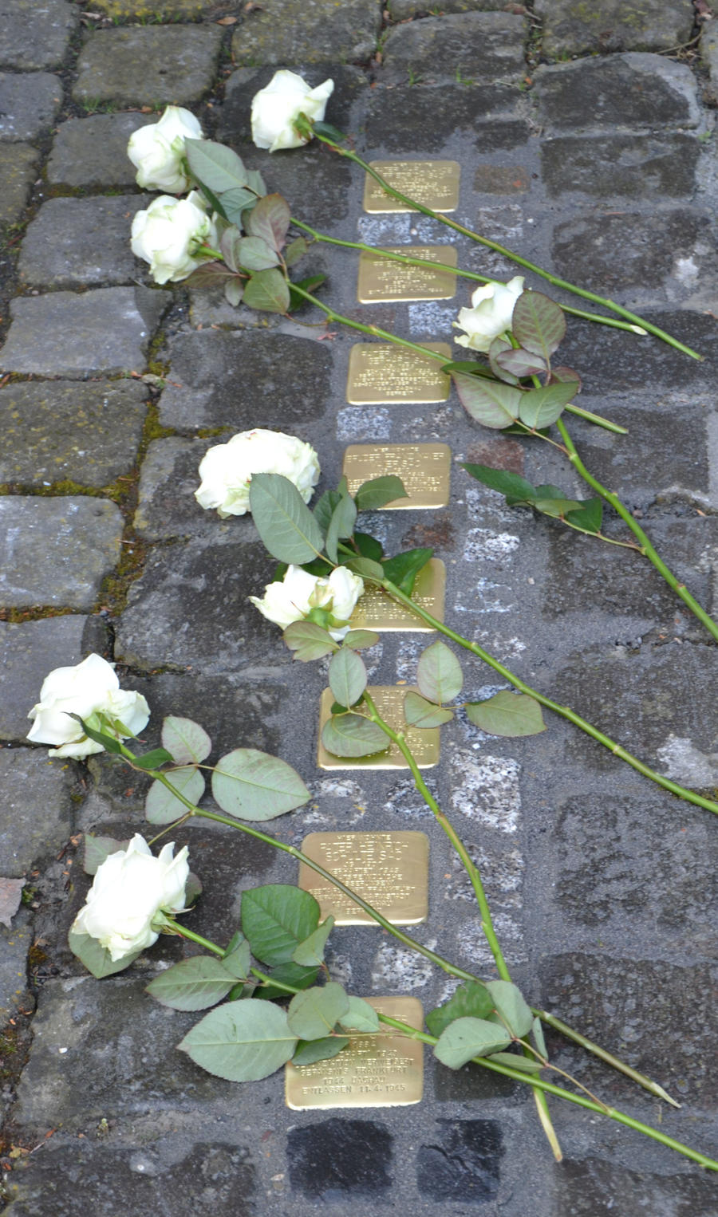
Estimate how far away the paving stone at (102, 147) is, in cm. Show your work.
Edges: (49, 182), (156, 116)
Physical size ≈ 29.5 cm
Size in pixels = √((156 - 49)² + (182 - 116)²) = 126 px
Focal length ≈ 1160 px
Distance = focal length × physical size / size in pixels = 1160 × 29.5 / 126 = 271.6 cm
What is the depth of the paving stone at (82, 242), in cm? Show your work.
Edges: (18, 263), (138, 263)
Physical size ≈ 26.1 cm
Size in pixels = 138 - 18 = 120 px
Distance = focal length × physical size / size in pixels = 1160 × 26.1 / 120 = 252.3 cm
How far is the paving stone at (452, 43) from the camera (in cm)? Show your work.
Edges: (382, 49), (525, 47)
Physical size ≈ 34.8 cm
Size in pixels = √((525 - 382)² + (49 - 47)²) = 143 px
Distance = focal length × physical size / size in pixels = 1160 × 34.8 / 143 = 282.3 cm
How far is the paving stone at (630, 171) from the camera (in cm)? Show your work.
Edges: (541, 168), (697, 164)
Physical size ≈ 33.3 cm
Size in pixels = √((697 - 541)² + (168 - 164)²) = 156 px
Distance = focal length × physical size / size in pixels = 1160 × 33.3 / 156 = 247.6 cm
